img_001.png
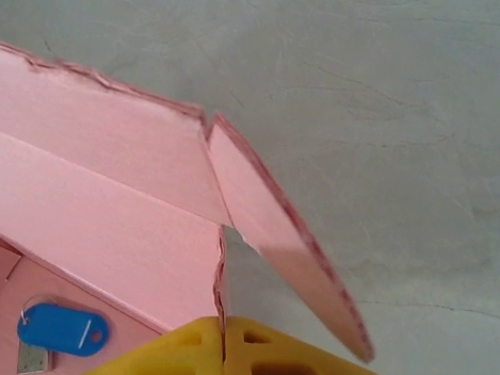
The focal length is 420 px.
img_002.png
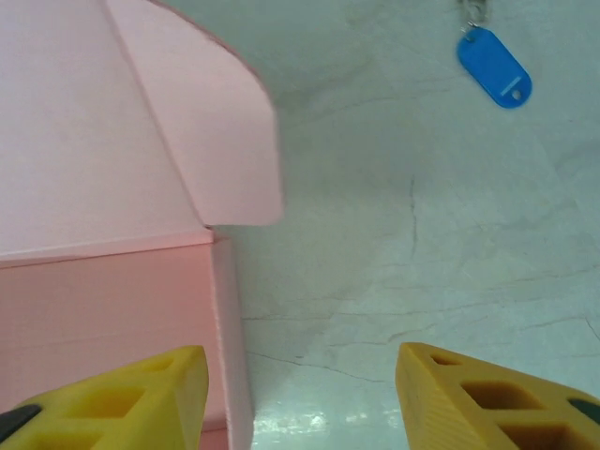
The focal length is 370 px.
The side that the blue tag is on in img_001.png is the left.
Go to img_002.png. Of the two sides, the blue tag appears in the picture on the right.
